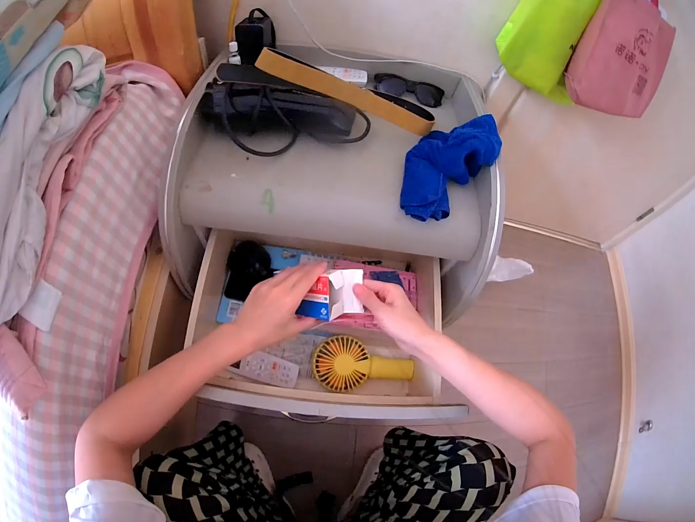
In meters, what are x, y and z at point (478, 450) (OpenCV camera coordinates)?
(0.165, 0.234, 0.297)

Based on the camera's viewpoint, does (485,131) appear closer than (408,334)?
No

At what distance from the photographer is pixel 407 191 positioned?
41.1 cm

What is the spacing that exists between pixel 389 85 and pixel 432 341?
483mm

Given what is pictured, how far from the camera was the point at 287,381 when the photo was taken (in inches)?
19.59

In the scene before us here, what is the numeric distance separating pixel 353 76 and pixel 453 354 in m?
0.511

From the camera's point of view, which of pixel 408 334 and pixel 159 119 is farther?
pixel 159 119

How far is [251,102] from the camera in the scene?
0.384 m

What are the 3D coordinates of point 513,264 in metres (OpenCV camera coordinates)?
(0.475, 0.010, 0.779)

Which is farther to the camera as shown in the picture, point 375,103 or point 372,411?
point 375,103

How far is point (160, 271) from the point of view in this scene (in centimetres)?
45.9

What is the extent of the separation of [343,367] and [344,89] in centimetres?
43.6

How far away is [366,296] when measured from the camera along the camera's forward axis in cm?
39.5

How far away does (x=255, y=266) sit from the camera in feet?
1.897

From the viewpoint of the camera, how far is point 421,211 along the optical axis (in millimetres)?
393

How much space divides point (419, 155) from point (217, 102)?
303 millimetres

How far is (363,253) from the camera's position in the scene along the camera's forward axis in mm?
624

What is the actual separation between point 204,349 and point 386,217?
0.983ft

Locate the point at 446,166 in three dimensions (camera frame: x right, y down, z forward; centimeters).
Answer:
(14.8, -14.0, 42.2)

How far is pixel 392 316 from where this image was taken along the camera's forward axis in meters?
0.370

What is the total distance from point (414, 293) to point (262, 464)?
52.8 cm
